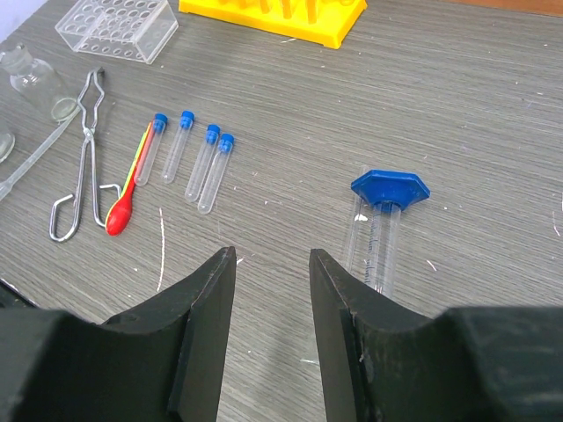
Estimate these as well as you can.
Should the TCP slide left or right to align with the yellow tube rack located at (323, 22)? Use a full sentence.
To bring the tool in line with the yellow tube rack, nudge it right.
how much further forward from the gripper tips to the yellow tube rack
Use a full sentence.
Only counting the approach direction, the yellow tube rack is forward of the fingertip plane by 32.5 centimetres.
